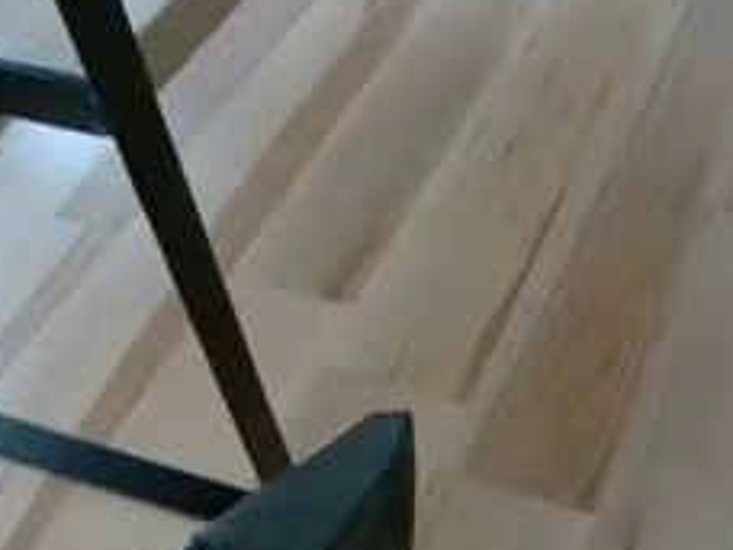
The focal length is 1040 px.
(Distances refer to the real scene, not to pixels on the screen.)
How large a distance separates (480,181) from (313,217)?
55 millimetres

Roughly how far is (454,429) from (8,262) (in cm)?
15.8

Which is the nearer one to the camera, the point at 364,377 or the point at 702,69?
the point at 364,377

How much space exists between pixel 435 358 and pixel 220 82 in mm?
157

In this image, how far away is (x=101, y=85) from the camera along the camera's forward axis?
0.525 feet

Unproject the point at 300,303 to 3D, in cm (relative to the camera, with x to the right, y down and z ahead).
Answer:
(-1.8, 0.9, 31.6)

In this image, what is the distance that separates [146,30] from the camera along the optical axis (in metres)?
0.170

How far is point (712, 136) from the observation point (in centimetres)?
33.9

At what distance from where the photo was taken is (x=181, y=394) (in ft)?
0.984

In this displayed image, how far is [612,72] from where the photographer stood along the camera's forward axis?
1.212ft

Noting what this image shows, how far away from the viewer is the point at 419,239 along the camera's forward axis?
0.328 metres

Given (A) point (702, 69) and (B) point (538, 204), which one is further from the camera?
(A) point (702, 69)

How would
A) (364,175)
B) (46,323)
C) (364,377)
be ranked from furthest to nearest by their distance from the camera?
(364,175) > (46,323) > (364,377)

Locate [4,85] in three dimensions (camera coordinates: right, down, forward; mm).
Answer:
(-55, -29, 172)

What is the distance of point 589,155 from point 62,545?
0.196 metres

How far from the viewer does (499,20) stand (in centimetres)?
40.0

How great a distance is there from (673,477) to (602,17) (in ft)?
0.669

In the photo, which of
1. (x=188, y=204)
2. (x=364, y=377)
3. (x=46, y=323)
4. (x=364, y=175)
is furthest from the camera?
(x=364, y=175)

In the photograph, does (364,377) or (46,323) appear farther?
(46,323)

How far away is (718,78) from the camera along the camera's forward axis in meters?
0.360

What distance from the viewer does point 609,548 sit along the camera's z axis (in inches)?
9.71

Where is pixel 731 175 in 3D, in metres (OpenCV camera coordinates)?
(0.119, -0.033, 0.326)

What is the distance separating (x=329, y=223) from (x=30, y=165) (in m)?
0.113
